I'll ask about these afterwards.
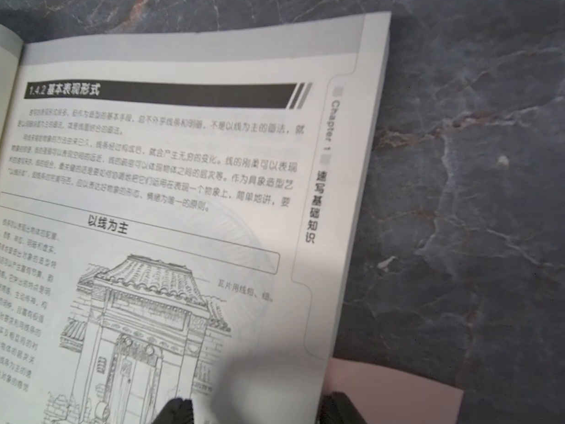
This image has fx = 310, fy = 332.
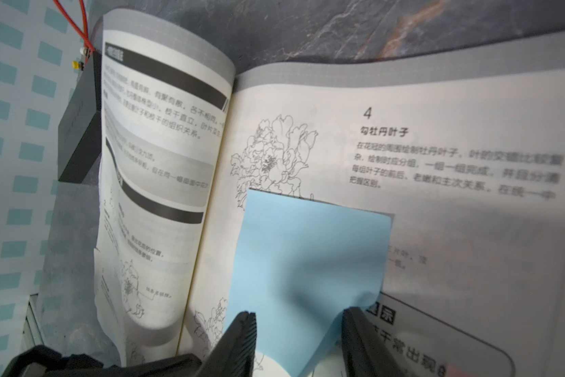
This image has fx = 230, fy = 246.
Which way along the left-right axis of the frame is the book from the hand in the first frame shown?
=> left
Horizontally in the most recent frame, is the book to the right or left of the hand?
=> right
